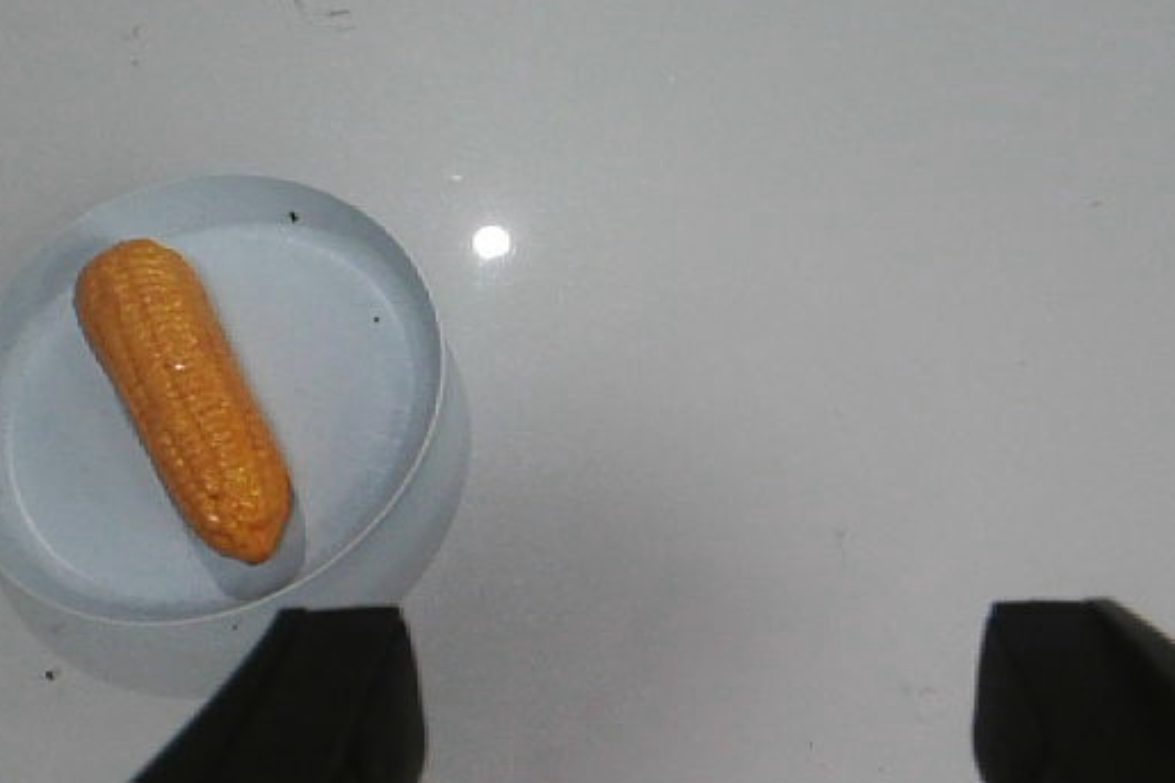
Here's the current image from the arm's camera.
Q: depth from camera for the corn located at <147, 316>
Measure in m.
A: 0.407 metres, roughly.
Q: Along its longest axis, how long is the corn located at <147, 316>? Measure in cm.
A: It comes to about 13.0 centimetres.
